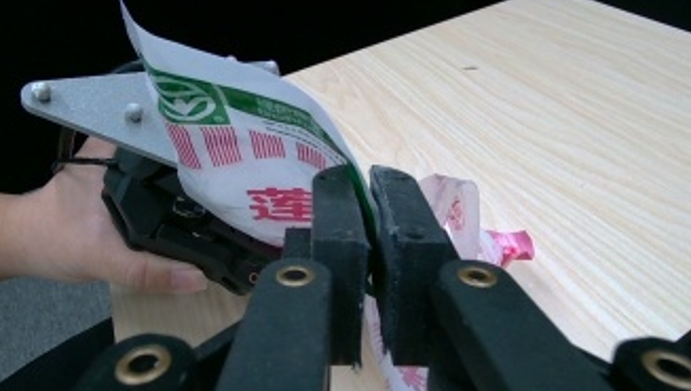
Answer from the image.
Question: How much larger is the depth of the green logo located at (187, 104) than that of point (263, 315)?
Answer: Estimated 4.5 cm.

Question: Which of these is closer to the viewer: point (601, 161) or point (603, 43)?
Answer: That would be point (601, 161).

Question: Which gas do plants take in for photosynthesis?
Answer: Carbon dioxide

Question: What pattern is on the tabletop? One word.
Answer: Woodgrain

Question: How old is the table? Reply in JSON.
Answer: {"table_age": null, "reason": "can't tell from the photo"}

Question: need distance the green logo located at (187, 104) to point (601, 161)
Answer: Looks like 34.4 cm.

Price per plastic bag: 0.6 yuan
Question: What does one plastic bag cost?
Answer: One plastic bag costs 0.6 yuan.

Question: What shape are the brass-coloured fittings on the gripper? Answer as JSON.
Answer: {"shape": "round"}

